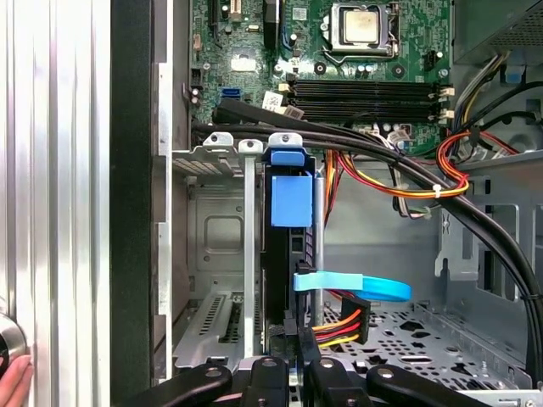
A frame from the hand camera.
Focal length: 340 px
Estimate the true distance between the disk near (288,204) and the spot at (152,58). I need it in cm.
Roughly 9 cm.
In the actual world, the spot at (514,118) is how far from the spot at (482,137), in cm?
It's about 6 cm.
Where along the depth axis is the disk near (288,204), counting from the camera, in cm?
It's roughly 17 cm from the lens.
How far from the spot at (527,57) is the spot at (229,355), in cm?
Looks like 37 cm.
Depth comparison between the spot at (482,137) and the spot at (229,355): which is farther?
The spot at (482,137) is further away.
Determine the distance from the spot at (8,248) to the spot at (376,221). I need it in cm.
~36 cm
Can you tell if the spot at (376,221) is more than 80 cm away from the camera? Write 1 for yes and 0 for no.
0
At what distance from the camera does the spot at (8,248) appear, in cm?
Somewhere near 32 cm.
